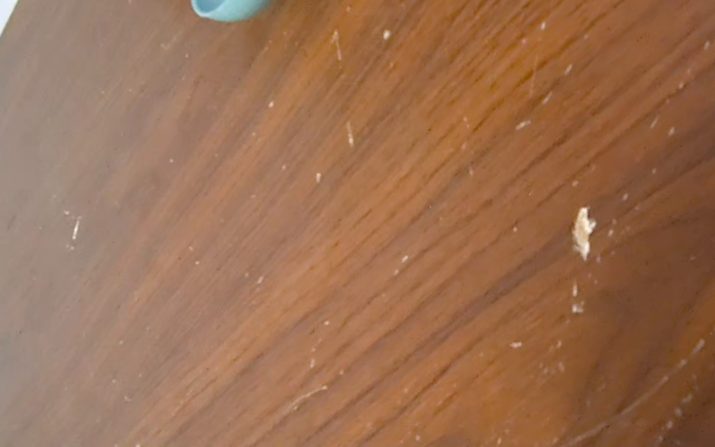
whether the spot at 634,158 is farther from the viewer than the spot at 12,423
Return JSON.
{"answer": false}
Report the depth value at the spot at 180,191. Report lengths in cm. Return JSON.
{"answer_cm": 28.3}
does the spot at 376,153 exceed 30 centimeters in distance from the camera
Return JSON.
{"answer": false}
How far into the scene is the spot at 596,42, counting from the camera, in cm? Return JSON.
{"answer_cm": 13.6}
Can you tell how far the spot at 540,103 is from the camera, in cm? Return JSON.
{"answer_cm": 14.6}
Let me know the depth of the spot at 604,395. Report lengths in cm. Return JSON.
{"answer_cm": 12.0}
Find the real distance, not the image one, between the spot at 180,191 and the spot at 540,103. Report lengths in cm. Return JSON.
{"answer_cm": 17.9}
